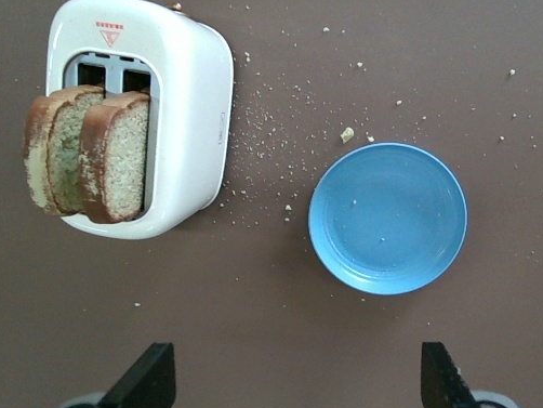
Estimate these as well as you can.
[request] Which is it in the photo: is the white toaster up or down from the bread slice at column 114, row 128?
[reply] up
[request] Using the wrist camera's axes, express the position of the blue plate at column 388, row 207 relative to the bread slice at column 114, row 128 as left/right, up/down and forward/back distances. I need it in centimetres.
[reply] right: 24 cm; down: 7 cm; forward: 22 cm
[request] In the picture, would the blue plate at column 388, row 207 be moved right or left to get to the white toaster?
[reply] left
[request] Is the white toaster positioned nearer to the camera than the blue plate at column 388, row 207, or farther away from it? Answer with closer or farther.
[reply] closer
